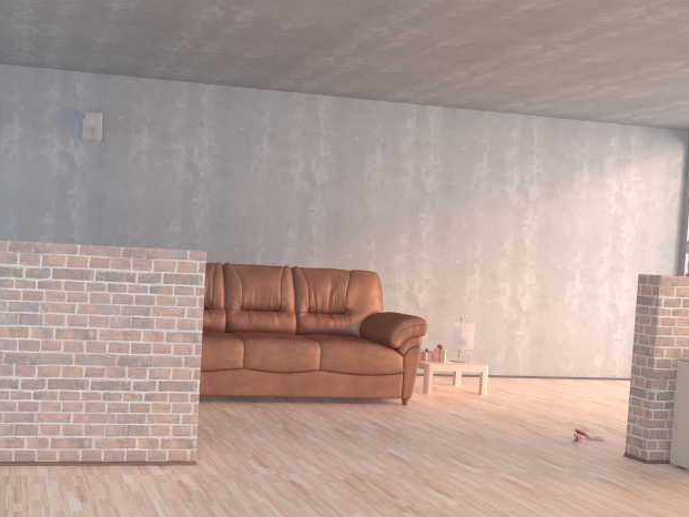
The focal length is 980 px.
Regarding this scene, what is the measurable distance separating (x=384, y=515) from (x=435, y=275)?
520 cm

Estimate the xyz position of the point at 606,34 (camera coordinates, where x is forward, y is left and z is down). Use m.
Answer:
(6.08, -1.55, -1.33)

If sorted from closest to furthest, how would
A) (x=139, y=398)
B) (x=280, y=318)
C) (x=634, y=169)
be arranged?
(x=139, y=398)
(x=280, y=318)
(x=634, y=169)

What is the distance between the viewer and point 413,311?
9098 mm

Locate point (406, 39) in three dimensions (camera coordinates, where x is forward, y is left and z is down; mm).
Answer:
(6404, -390, -1395)

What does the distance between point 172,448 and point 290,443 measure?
94 cm

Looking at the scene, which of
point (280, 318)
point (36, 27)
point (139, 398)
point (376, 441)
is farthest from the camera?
point (280, 318)

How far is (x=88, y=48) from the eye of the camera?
7096 millimetres

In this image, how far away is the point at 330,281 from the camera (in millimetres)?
7798

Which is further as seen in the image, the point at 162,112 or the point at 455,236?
the point at 455,236

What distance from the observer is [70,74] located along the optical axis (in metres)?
8.06

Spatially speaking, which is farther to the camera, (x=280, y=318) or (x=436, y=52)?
(x=280, y=318)

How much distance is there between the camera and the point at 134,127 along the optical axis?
27.0 feet

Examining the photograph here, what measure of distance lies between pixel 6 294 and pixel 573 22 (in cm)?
351

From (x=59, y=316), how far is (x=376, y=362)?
3.03 metres

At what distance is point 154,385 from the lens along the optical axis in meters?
4.71

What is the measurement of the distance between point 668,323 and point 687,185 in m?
4.72

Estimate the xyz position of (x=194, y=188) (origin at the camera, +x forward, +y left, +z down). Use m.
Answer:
(8.42, 1.29, -0.61)

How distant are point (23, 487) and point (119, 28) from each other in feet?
11.1

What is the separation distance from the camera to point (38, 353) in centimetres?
453

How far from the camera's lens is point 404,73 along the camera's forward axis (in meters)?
7.59

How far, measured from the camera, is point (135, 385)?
15.3 feet
